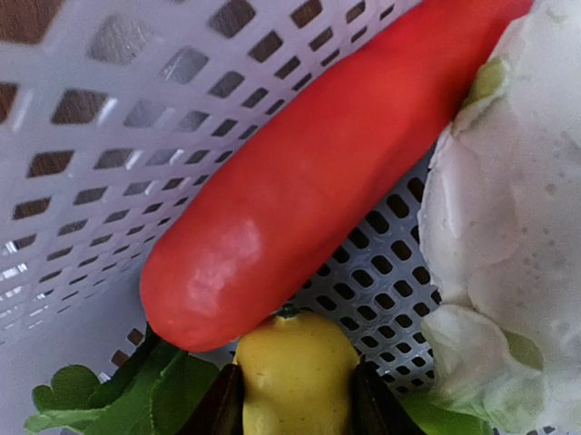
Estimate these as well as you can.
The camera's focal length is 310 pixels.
Who is nearer to the camera, the basket wall at 91,135 or the yellow lemon at 292,381?
a) the basket wall
b) the yellow lemon
a)
Let me know how far beyond point 472,153 point 334,352 sits along the viewing direction.
a) 10 mm
b) 41 mm
c) 5 mm
d) 20 mm
d)
What depth would a depth sensor at the camera report for the orange-red carrot at 308,164?
a) 69 mm
b) 18 mm
c) 35 mm
a)
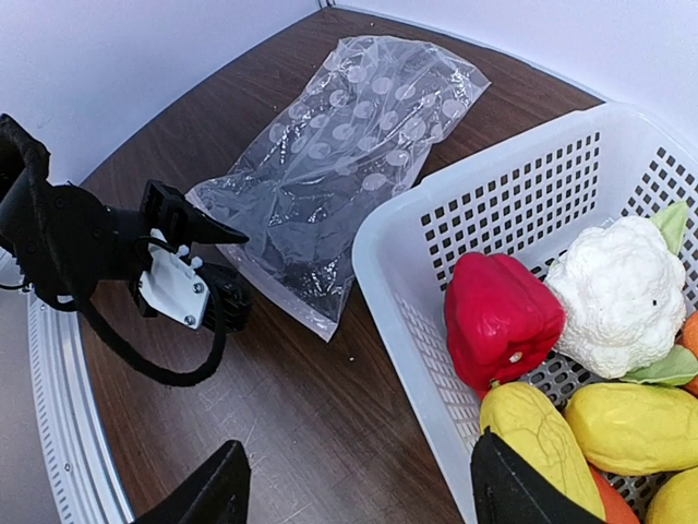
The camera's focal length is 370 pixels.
Who is nearer to the camera, the white basket at 382,251 or the bag at 338,164?
a) the bag
b) the white basket
b)
Let me know how far beyond point 404,372 point 641,78 sits along the viewing direction.
a) 72 mm
b) 36 mm
c) 285 mm
d) 144 mm
d)
What depth would a depth sensor at the camera report for point 543,84?
a) 400 mm
b) 279 mm
c) 195 mm
d) 574 mm
a)
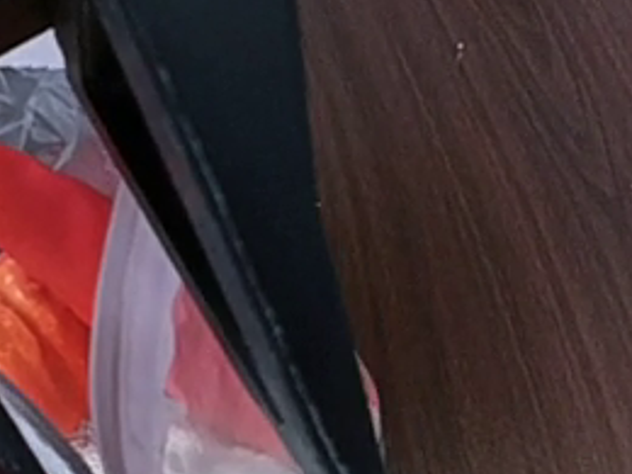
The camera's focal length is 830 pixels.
Who is nearer to the camera, point 421,76 or point 450,329?
a) point 450,329
b) point 421,76
a)
Let me know how far beyond point 429,438 point 448,83 sits along the viewing direction.
a) 203 mm
b) 431 mm
c) 45 mm
d) 96 mm
d)
What depth would a depth sensor at the camera report for point 436,288?
a) 212 mm
b) 454 mm
b)
